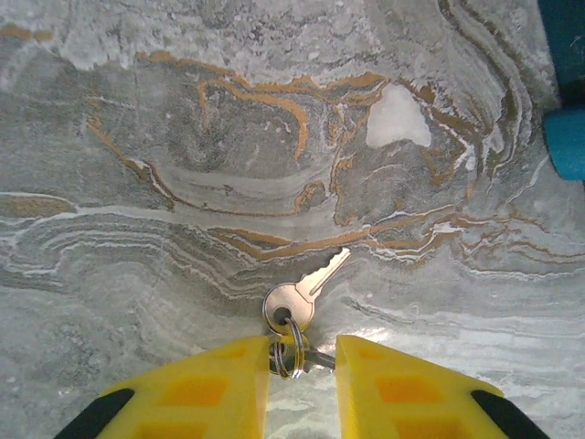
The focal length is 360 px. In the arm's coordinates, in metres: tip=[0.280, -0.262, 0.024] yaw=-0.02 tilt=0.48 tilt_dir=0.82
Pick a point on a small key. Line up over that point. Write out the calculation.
Small key: at (287, 299)
Spot straight below the gripper: (292, 342)
Error right in the image ~ -0.001 m
Error up in the image ~ 0.013 m
Image right, in the arm's axes = (cos(yaw), sin(yaw)) = (cos(-0.02), sin(-0.02)) = (1.000, -0.020)
Image up, in the arm's axes = (-sin(yaw), cos(yaw)) = (0.020, 1.000)
Move = error right * image right + error up * image up = -0.001 * (1.000, -0.020) + 0.013 * (0.020, 1.000) = (-0.001, 0.013) m
Target = tip + move = (0.280, -0.262) + (-0.001, 0.013) = (0.279, -0.249) m
Distance to move = sqrt((-0.001)**2 + 0.013**2) = 0.013 m
Lined up before moving (within 0.02 m)? 0.013 < 0.02, so yes
